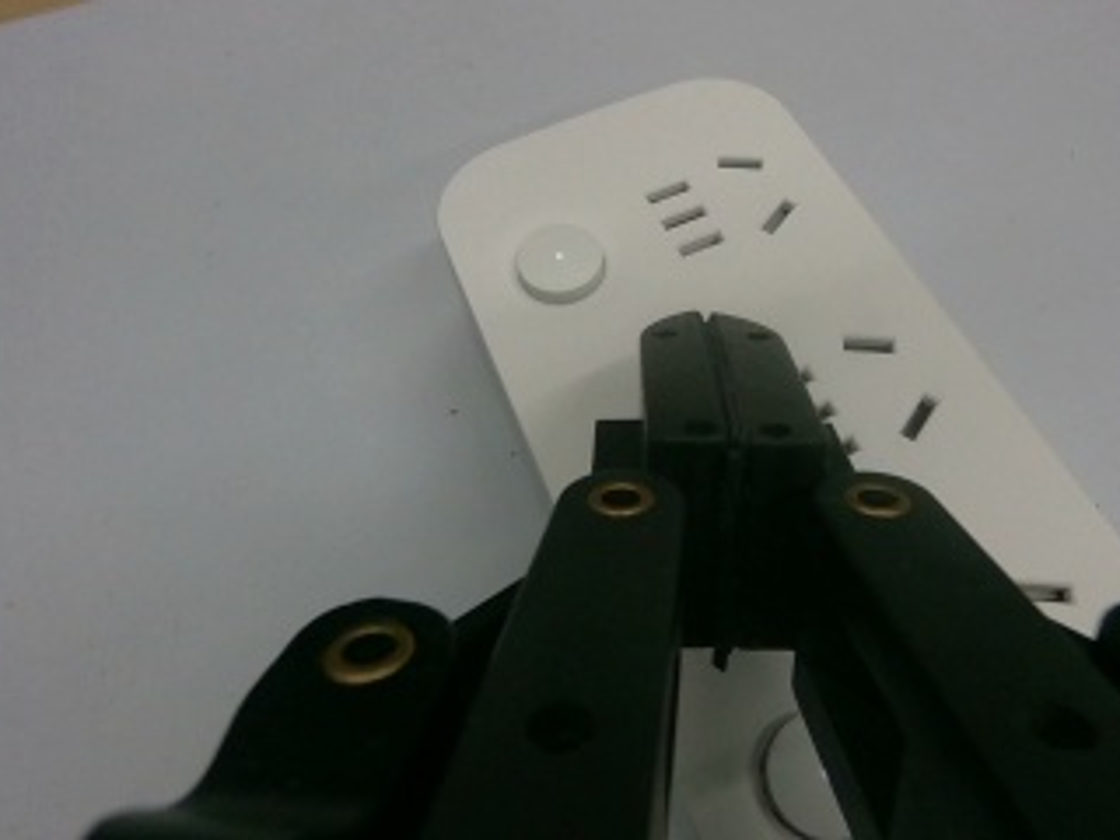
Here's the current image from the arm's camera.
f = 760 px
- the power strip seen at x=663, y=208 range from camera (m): 0.13
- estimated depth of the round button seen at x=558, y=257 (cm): 13
